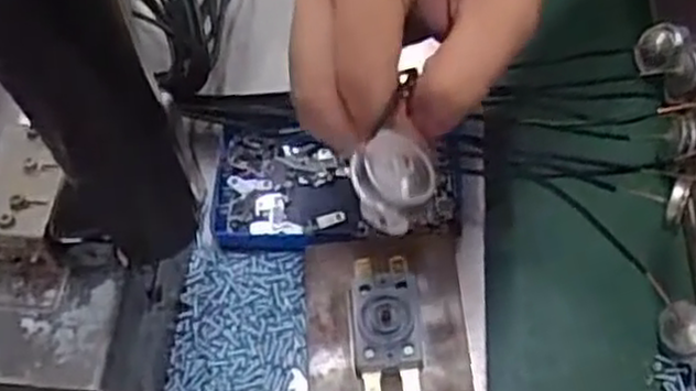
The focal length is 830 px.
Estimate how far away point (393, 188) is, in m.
0.24
